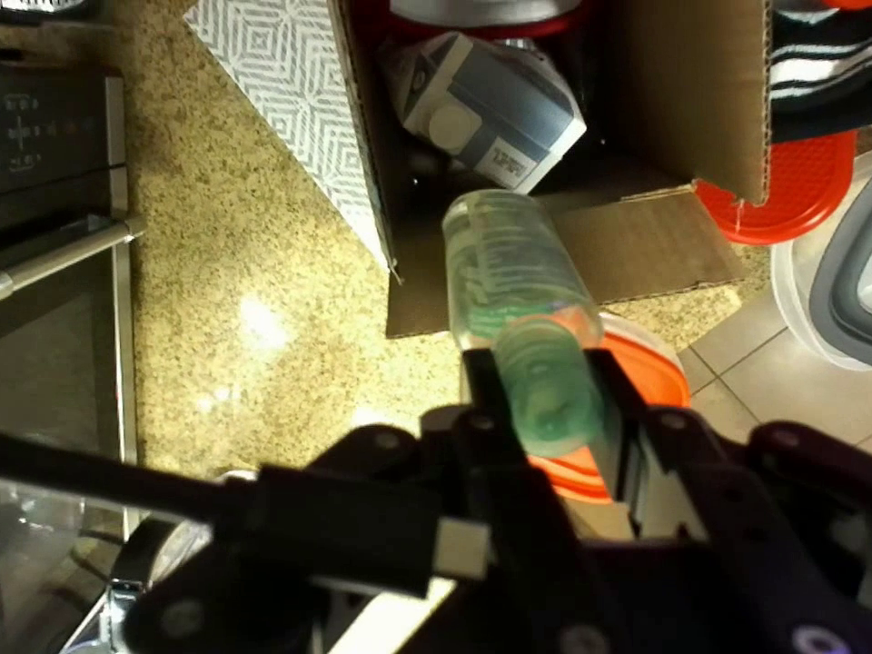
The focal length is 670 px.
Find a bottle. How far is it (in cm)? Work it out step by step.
Pixel: (513, 280)
Edges: (447, 275), (574, 266)
Apparent size = √((574 − 447)² + (275 − 266)²) = 127 px
True size ≈ 3.6 cm
Depth = focal length × true size / apparent size = 670 × 3.6 / 127 = 19.0 cm
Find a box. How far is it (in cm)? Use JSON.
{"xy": [675, 114], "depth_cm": 35.7}
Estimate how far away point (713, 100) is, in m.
0.302
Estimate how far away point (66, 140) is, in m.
0.509
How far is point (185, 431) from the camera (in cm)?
71.7
